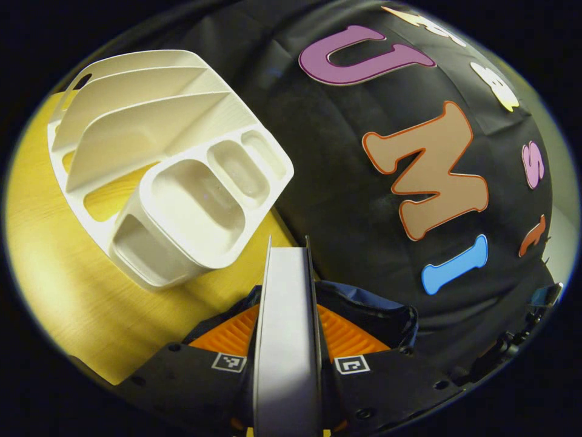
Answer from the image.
(1) I'd like the distance from the camera to the thin book located at (285,304).
Options: 61 mm | 211 mm | 114 mm | 33 mm
Solution: 114 mm
(2) How far do you reckon the thin book located at (285,304) is from pixel (237,155)?
Options: 59 mm | 86 mm | 125 mm | 180 mm
Solution: 180 mm
(3) Please tell me the depth of the white bookshelf located at (170,164) as seen from the camera.
Options: 130 mm | 75 mm
Solution: 130 mm
(4) If I'm looking through this camera, how far away is pixel (436,250)?
Options: 461 mm | 297 mm
Solution: 461 mm
(5) Pixel (328,247) vs pixel (282,257): is the first one nearer the camera?
Options: Yes | No
Solution: No
(6) Q: distance between pixel (364,139) and the white bookshelf located at (170,164)?
Options: 383 mm | 555 mm
Solution: 383 mm
